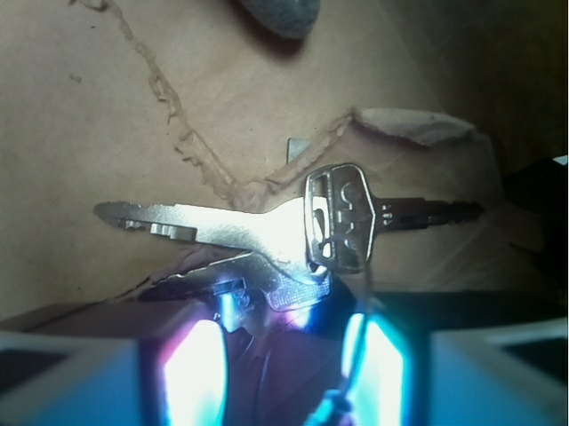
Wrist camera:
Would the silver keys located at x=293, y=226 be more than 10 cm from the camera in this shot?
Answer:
No.
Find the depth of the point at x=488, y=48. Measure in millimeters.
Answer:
Around 78 mm.
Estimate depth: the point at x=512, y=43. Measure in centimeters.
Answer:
7.4 cm or so.
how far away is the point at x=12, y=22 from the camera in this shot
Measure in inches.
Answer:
Its depth is about 2.6 in.
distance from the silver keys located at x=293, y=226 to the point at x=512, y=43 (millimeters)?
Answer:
I'd say 82 mm.
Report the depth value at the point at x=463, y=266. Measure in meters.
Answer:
Around 0.084 m.
